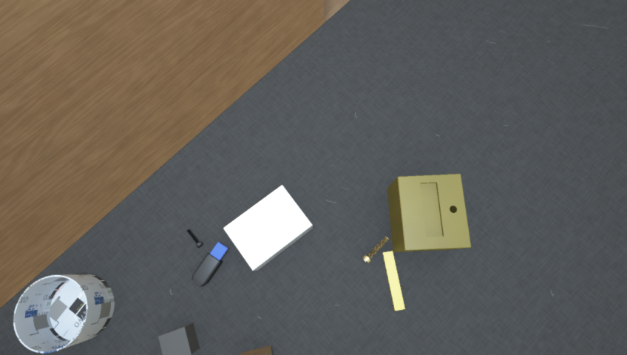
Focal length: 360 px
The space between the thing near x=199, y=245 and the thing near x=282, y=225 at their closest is 3.3 cm.
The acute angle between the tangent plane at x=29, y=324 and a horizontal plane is 90°.
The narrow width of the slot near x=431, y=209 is 1.8 cm.
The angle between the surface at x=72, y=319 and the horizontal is 0°.
